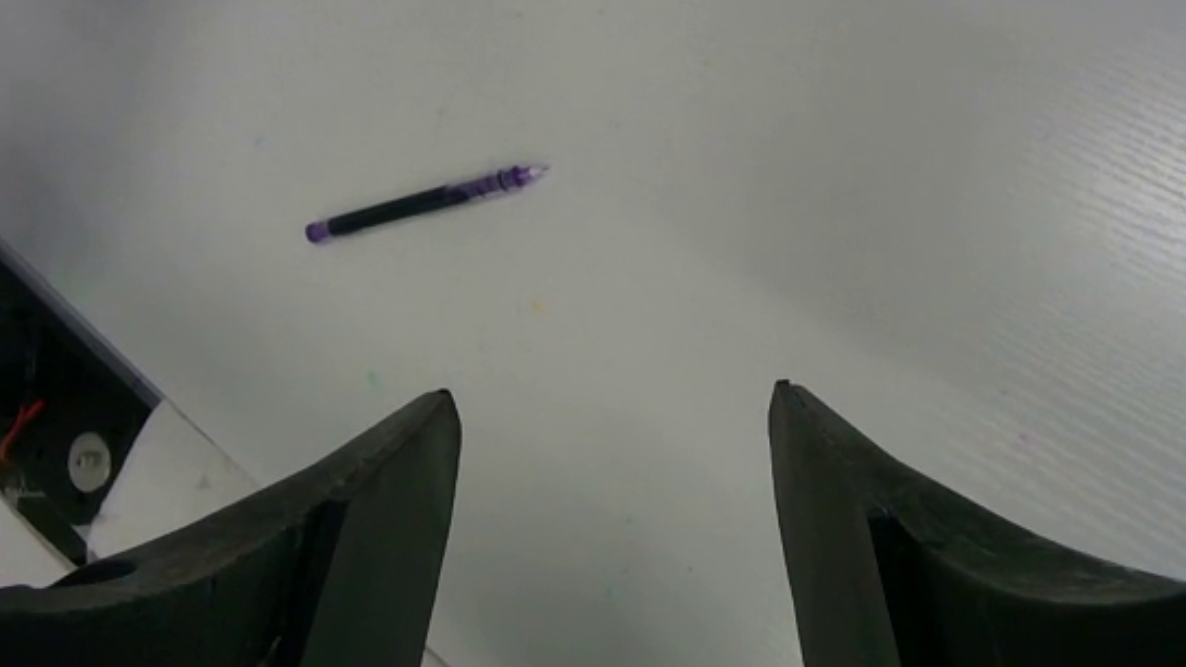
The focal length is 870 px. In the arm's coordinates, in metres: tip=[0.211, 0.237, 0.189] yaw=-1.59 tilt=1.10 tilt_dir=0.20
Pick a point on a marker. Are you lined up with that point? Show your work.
Marker: at (511, 179)
Spot straight below the gripper: (816, 426)
Error right in the picture ≈ -0.115 m
Error up in the picture ≈ 0.100 m
Picture right, in the arm's axes = (cos(yaw), sin(yaw)) = (cos(-1.59), sin(-1.59)) = (-0.019, -1.000)
Picture up, in the arm's axes = (-sin(yaw), cos(yaw)) = (1.000, -0.019)
Move = error right · picture right + error up · picture up = -0.115 · (-0.019, -1.000) + 0.100 · (1.000, -0.019) = (0.102, 0.113) m
New position = tip + move = (0.211, 0.237) + (0.102, 0.113) = (0.313, 0.350) m
Length of the move = √(0.102² + 0.113²) = 0.152 m
Lined up (within 0.02 m)? 0.152 ≥ 0.02, so no
